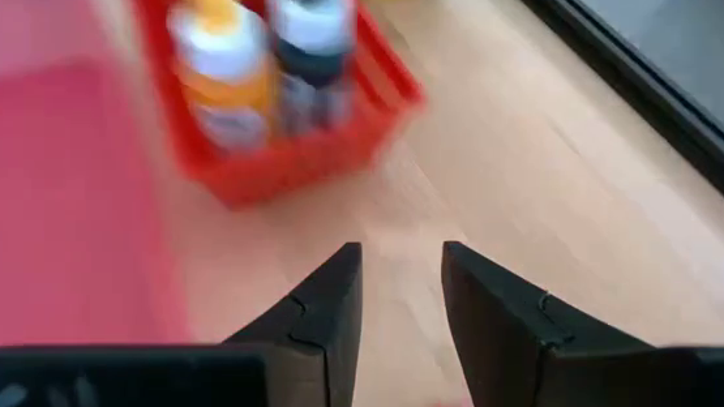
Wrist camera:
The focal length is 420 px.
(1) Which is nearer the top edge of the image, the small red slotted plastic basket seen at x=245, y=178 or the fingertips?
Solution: the small red slotted plastic basket seen at x=245, y=178
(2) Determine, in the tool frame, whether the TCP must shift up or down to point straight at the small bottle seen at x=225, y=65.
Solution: up
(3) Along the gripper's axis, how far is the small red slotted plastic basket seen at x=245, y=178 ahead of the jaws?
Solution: ~7.6 cm
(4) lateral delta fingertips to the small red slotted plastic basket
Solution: left: 6.0 cm
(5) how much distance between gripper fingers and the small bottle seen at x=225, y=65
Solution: ~9.5 cm
